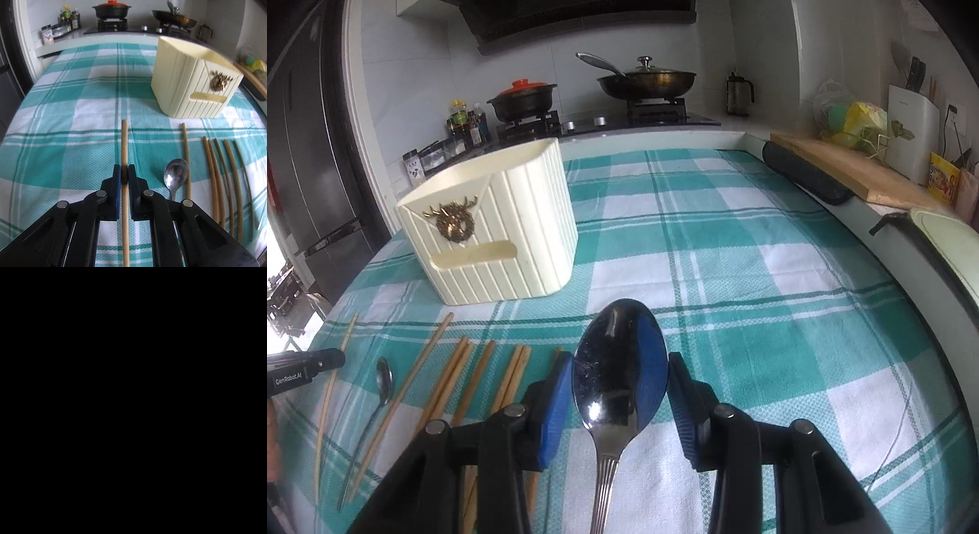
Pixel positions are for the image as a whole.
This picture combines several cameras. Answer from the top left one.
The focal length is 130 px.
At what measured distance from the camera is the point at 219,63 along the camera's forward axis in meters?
0.211

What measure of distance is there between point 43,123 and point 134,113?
7.09 inches

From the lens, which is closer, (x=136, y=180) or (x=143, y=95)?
(x=136, y=180)

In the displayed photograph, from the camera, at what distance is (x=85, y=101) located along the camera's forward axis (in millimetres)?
241

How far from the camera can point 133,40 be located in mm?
478

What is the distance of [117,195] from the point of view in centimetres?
7.4

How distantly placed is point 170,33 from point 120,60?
22.01 inches

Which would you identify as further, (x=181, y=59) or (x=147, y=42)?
(x=147, y=42)

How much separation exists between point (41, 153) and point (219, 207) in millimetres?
301

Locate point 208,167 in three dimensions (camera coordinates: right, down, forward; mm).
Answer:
(128, 56, 181)

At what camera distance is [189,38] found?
0.637 meters

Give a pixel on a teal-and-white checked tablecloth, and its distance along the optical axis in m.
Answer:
[74, 115], 0.219 m

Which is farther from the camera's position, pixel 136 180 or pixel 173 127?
pixel 173 127

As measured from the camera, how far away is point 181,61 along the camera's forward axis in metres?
0.151

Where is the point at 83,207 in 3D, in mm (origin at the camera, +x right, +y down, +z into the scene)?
(-27, 41, 57)

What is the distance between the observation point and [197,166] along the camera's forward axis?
7.15 inches

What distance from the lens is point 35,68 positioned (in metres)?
0.437

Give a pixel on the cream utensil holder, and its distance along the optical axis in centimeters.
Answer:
(196,82), 16.8 centimeters

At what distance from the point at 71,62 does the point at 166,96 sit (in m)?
0.371

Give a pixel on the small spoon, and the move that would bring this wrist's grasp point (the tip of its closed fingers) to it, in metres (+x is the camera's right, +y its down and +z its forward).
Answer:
(176, 172), offset (0.068, 0.014, 0.026)
